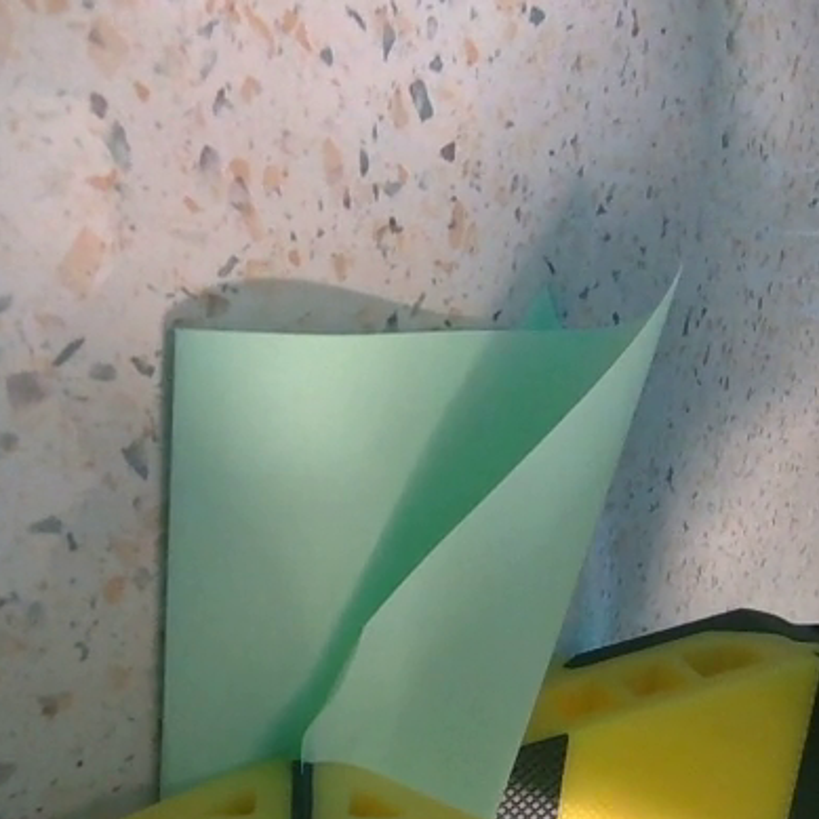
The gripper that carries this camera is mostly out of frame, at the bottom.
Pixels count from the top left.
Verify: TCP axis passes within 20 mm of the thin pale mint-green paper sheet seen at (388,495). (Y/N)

N

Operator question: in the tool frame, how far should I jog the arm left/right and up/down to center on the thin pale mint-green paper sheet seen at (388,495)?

10 mm to the right, 29 mm up

